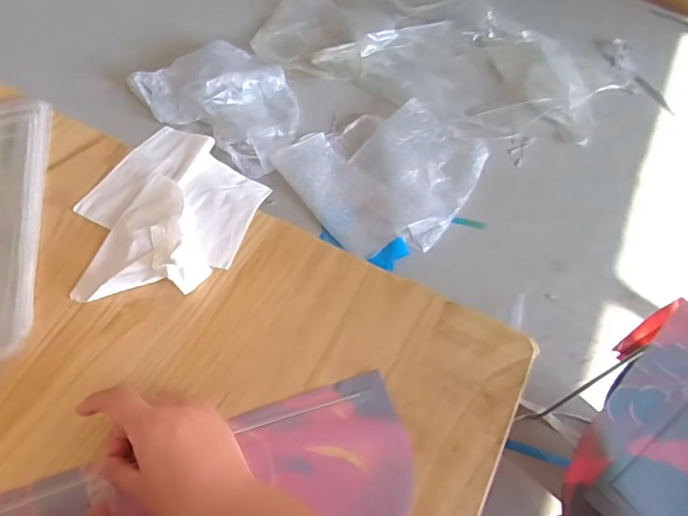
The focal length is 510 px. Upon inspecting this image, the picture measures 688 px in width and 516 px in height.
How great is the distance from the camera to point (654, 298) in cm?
188.7

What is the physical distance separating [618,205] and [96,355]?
98.2 centimetres

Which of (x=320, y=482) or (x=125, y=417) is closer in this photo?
(x=125, y=417)

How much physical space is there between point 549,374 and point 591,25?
901 mm

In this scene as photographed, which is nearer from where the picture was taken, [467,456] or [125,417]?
[125,417]

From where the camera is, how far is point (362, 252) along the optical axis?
1133mm

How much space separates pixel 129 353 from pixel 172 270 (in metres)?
0.087

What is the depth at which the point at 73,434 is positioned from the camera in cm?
43.7

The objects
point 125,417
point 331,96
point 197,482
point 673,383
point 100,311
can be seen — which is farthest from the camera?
point 331,96

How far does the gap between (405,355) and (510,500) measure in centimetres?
58.4

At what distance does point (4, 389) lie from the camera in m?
0.454

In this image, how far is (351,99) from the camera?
1335 millimetres

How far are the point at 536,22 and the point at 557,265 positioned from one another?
0.822 metres

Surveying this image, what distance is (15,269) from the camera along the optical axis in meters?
0.502

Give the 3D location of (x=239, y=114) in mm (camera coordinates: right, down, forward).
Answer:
(-256, -351, 1256)

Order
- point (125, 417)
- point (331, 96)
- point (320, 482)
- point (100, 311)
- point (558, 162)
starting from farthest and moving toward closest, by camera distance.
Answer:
point (331, 96) > point (558, 162) > point (100, 311) > point (320, 482) > point (125, 417)

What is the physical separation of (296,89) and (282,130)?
18.4cm

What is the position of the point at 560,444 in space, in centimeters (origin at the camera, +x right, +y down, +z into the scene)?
(39.7, 34.4, 94.0)

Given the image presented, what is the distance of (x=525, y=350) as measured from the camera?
49.1 centimetres

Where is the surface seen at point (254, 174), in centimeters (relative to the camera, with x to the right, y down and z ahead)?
(-21.3, -19.7, 120.9)

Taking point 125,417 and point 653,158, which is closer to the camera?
point 125,417

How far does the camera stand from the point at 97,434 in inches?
17.18

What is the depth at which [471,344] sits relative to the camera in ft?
1.631
